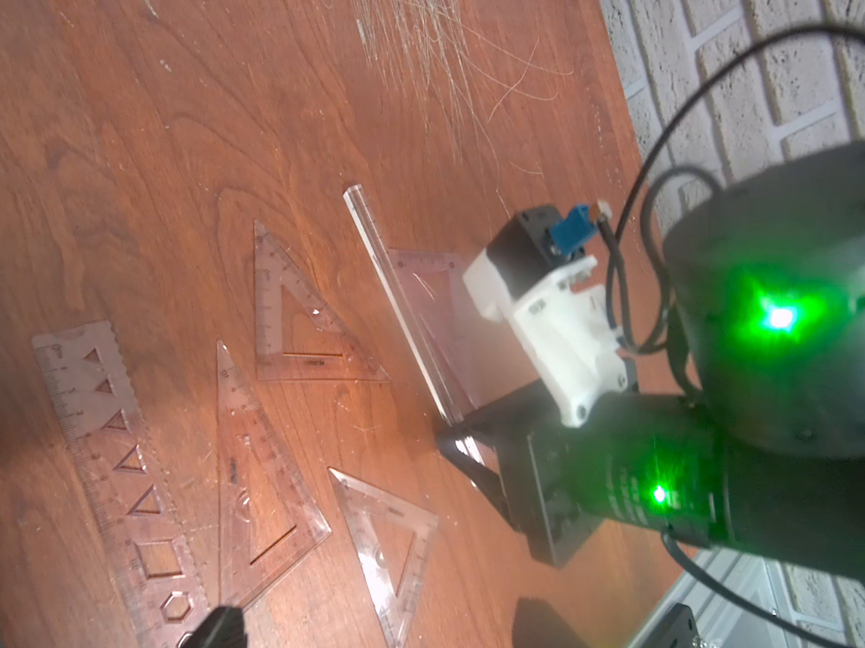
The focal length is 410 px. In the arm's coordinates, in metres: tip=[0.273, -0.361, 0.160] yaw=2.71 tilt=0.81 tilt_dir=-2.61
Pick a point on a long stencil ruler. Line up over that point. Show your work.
Long stencil ruler: at (155, 576)
Where the gripper would land: (245, 520)
Offset right in the picture ≈ -0.040 m
Offset up in the picture ≈ -0.022 m
Picture right, in the arm's axes = (cos(yaw), sin(yaw)) = (cos(2.71), sin(2.71)) = (-0.908, 0.418)
Picture up, in the arm's axes = (-sin(yaw), cos(yaw)) = (-0.418, -0.908)
Move = offset right × picture right + offset up × picture up = -0.040 × (-0.908, 0.418) + (-0.022) × (-0.418, -0.908) = (0.046, 0.003) m
New position = tip + move = (0.273, -0.361) + (0.046, 0.003) = (0.319, -0.358) m
Length of the move = √(0.046² + 0.003²) = 0.046 m
Lined up before the move (within 0.02 m)? 0.046 ≥ 0.02, so no
